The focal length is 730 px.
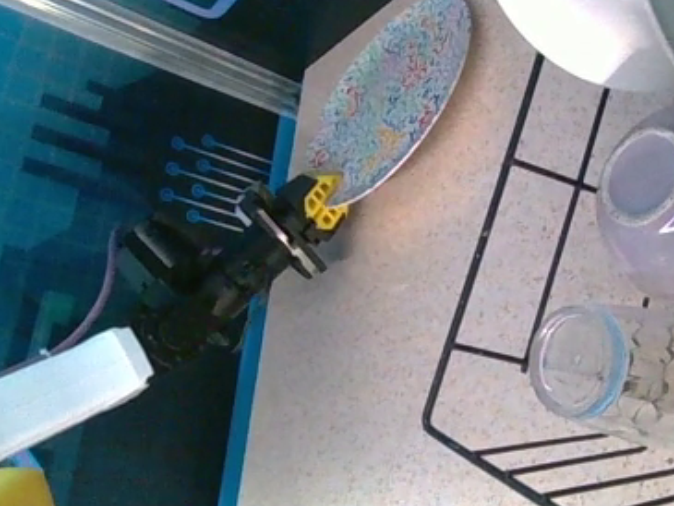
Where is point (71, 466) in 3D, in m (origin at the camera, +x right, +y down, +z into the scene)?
(-0.293, 0.236, 0.833)

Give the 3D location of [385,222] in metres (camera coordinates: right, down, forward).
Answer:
(0.049, -0.031, 0.720)

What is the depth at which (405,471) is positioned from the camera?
0.593 metres

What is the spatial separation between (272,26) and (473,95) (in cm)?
37.9

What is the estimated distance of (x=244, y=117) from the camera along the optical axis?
1.035 meters

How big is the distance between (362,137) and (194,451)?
43.9 cm

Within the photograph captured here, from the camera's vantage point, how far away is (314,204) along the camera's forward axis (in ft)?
2.349

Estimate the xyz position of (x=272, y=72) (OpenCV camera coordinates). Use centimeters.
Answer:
(-9.0, -25.6, 103.3)

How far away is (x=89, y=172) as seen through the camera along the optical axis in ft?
2.975

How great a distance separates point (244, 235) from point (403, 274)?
0.160 meters

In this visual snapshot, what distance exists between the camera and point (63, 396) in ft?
1.888

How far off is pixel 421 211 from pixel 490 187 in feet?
0.306

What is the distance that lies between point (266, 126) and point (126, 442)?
466 mm

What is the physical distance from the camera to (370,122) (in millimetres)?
773

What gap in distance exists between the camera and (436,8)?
0.724 meters

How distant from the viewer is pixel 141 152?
94.6cm

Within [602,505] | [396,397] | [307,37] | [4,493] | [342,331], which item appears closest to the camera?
[4,493]

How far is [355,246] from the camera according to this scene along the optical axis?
2.494 feet

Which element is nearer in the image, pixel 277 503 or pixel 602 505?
pixel 602 505

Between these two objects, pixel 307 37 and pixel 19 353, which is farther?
pixel 307 37

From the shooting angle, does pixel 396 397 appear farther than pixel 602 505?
Yes

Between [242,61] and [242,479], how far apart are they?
550 mm

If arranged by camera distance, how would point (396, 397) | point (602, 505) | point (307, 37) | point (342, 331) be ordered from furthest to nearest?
point (307, 37) → point (342, 331) → point (396, 397) → point (602, 505)
